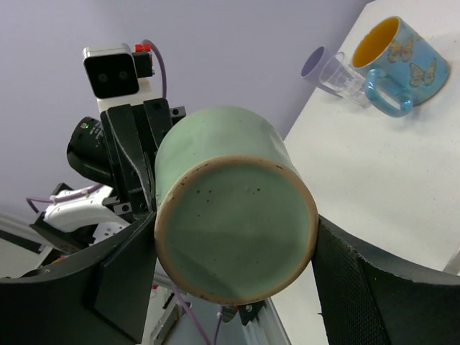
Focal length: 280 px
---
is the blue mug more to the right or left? right
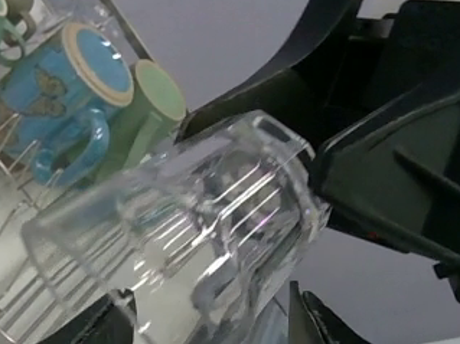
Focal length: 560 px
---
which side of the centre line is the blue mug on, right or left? left
